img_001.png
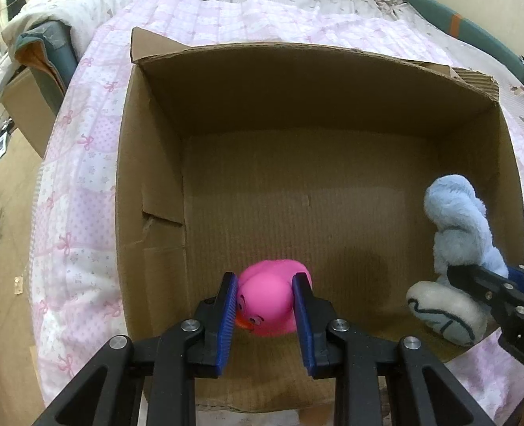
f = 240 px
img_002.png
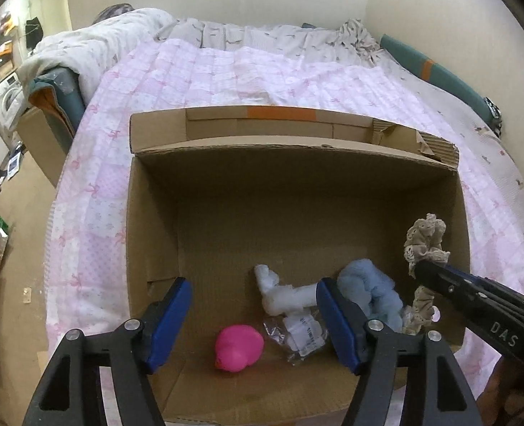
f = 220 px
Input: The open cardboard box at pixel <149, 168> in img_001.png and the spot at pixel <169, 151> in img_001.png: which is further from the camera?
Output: The spot at pixel <169, 151> in img_001.png.
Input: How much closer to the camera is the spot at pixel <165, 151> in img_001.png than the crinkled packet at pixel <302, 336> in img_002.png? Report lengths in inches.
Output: 1.4 inches.
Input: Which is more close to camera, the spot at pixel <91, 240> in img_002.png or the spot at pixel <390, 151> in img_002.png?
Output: The spot at pixel <390, 151> in img_002.png.
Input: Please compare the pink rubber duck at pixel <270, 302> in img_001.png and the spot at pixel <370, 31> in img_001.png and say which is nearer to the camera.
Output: The pink rubber duck at pixel <270, 302> in img_001.png.
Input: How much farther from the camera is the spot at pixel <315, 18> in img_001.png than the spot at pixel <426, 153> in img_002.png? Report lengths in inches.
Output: 12.1 inches.
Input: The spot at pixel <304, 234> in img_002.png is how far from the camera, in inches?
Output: 8.7 inches.
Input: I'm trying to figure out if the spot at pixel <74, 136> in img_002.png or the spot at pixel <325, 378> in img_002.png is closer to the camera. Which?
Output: The spot at pixel <325, 378> in img_002.png.
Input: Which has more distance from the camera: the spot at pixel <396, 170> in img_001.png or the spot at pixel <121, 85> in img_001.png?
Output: The spot at pixel <121, 85> in img_001.png.
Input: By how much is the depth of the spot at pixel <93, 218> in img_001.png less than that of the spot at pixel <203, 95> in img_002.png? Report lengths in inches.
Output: 9.8 inches.
